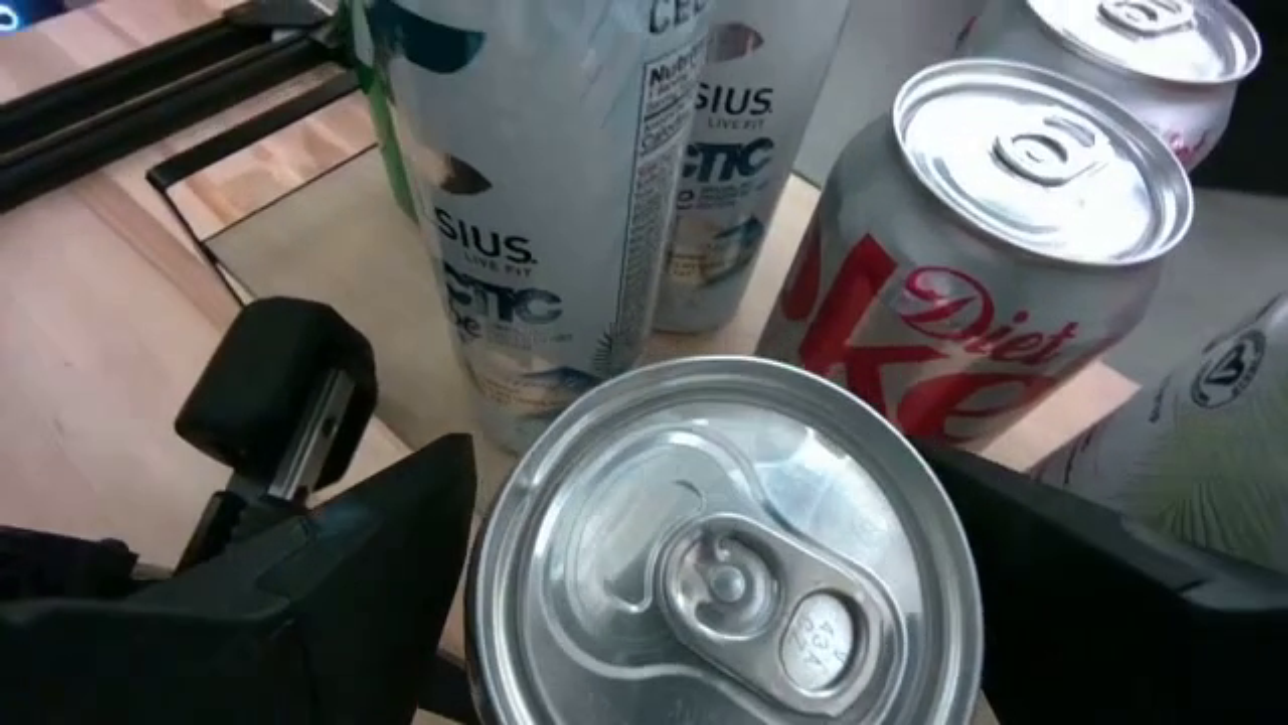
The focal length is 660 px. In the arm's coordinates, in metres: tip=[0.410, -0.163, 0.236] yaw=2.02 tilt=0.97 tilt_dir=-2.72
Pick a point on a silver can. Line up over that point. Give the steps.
Silver can: at (721, 570)
Going straight down, the gripper lands at: (703, 467)
Error right in the image: about -0.003 m
Error up in the image: about -0.025 m
Image right, in the arm's axes = (cos(yaw), sin(yaw)) = (cos(2.02), sin(2.02)) = (-0.434, 0.901)
Image up, in the arm's axes = (-sin(yaw), cos(yaw)) = (-0.901, -0.434)
Move = error right * image right + error up * image up = -0.003 * (-0.434, 0.901) + (-0.025) * (-0.901, -0.434) = (0.024, 0.008) m
Goal = tip + move = (0.410, -0.163) + (0.024, 0.008) = (0.434, -0.155) m
Distance to move = sqrt(0.024^2 + 0.008^2) = 0.025 m
Already lined up (within 0.02 m)? 0.025 >= 0.02, so no
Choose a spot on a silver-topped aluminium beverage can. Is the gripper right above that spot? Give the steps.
Silver-topped aluminium beverage can: at (771, 47)
Going straight down, the gripper lands at: (703, 467)
Error right in the image: about 0.017 m
Error up in the image: about 0.087 m
Image right, in the arm's axes = (cos(yaw), sin(yaw)) = (cos(2.02), sin(2.02)) = (-0.434, 0.901)
Image up, in the arm's axes = (-sin(yaw), cos(yaw)) = (-0.901, -0.434)
Move = error right * image right + error up * image up = 0.017 * (-0.434, 0.901) + 0.087 * (-0.901, -0.434) = (-0.086, -0.022) m
Goal = tip + move = (0.410, -0.163) + (-0.086, -0.022) = (0.324, -0.185) m
Distance to move = sqrt((-0.086)^2 + (-0.022)^2) = 0.089 m
Lined up (within 0.02 m)? 0.089 >= 0.02, so no
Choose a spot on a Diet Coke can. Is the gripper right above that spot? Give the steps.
Diet Coke can: at (1003, 212)
Going straight down, the gripper lands at: (703, 467)
Error right in the image: about 0.049 m
Error up in the image: about 0.035 m
Image right, in the arm's axes = (cos(yaw), sin(yaw)) = (cos(2.02), sin(2.02)) = (-0.434, 0.901)
Image up, in the arm's axes = (-sin(yaw), cos(yaw)) = (-0.901, -0.434)
Move = error right * image right + error up * image up = 0.049 * (-0.434, 0.901) + 0.035 * (-0.901, -0.434) = (-0.053, 0.029) m
Goal = tip + move = (0.410, -0.163) + (-0.053, 0.029) = (0.357, -0.134) m
Distance to move = sqrt((-0.053)^2 + 0.029^2) = 0.060 m
Lined up (within 0.02 m)? 0.060 >= 0.02, so no
